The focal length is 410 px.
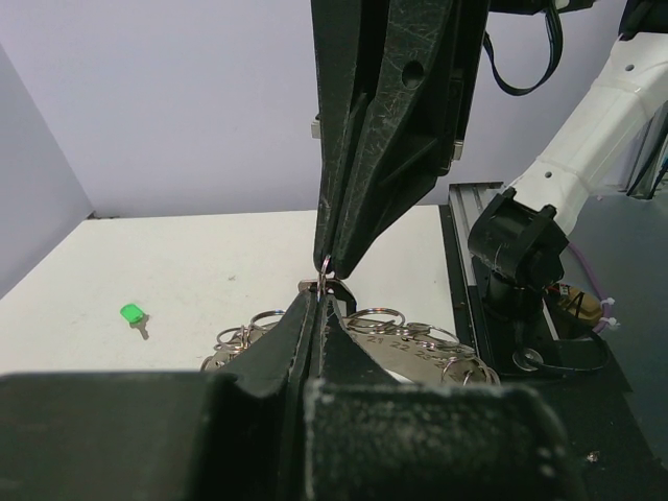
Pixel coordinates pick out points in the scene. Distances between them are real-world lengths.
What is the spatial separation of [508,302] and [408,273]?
0.150 metres

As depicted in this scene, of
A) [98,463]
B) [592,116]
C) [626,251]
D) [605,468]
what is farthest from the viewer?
[626,251]

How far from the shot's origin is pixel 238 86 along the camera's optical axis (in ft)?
2.210

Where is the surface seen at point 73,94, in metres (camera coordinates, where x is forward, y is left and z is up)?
(0.715, 0.455, 0.283)

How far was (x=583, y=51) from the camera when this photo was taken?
0.583m

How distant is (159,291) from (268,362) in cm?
59.1

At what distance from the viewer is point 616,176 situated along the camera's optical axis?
2.202ft

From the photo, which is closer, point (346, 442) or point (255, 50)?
point (346, 442)

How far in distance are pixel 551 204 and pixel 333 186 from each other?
1.019 ft

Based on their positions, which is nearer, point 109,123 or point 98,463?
point 98,463

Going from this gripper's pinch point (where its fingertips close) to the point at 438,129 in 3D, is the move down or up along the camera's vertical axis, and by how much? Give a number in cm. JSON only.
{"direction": "up", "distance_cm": 7.2}

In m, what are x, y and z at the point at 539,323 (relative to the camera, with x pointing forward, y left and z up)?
(0.473, -0.240, -0.079)

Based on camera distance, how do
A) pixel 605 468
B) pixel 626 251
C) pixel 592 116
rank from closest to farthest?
pixel 605 468
pixel 592 116
pixel 626 251

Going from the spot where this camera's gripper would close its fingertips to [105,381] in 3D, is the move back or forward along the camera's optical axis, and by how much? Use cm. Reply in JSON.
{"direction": "back", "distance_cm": 11.6}

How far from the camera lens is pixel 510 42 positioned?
584mm

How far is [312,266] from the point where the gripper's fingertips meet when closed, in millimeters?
471

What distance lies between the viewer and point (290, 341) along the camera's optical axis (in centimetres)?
9.7

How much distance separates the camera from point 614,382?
1.349ft

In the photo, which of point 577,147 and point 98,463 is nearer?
point 98,463

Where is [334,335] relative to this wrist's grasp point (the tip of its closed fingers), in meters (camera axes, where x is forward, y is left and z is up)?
(-0.048, -0.006, -0.003)

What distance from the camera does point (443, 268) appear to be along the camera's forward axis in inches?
22.78

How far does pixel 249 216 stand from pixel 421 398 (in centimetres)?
74.6

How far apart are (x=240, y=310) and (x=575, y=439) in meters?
0.410

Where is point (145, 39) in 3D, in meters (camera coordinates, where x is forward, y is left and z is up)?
(0.643, 0.295, 0.342)

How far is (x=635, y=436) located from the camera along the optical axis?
0.368 metres

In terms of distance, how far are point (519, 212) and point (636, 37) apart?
190 millimetres

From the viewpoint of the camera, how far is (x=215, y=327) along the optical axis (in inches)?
21.52
